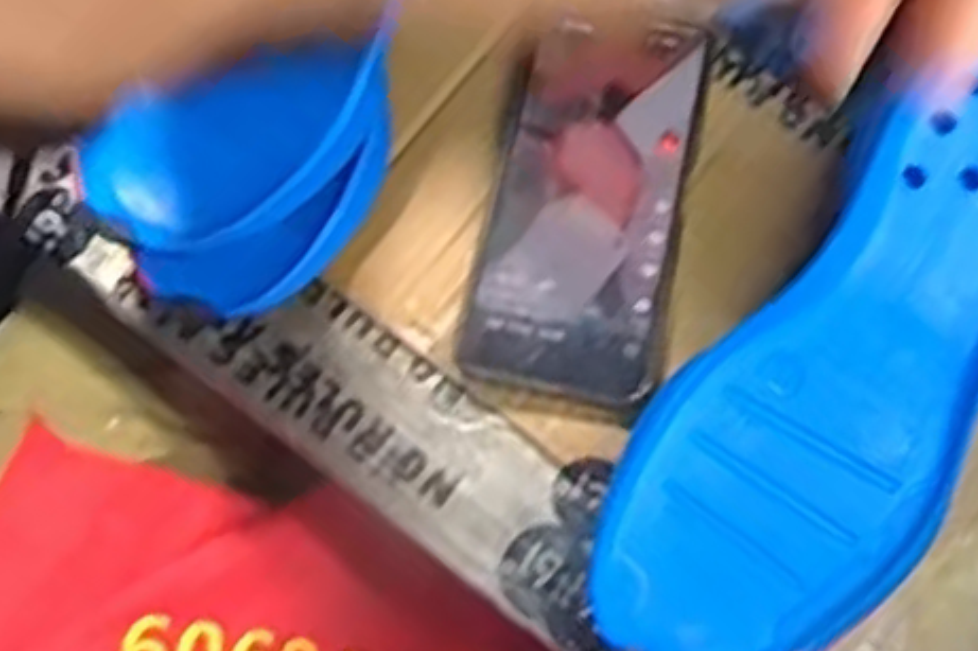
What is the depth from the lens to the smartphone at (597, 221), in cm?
48.3
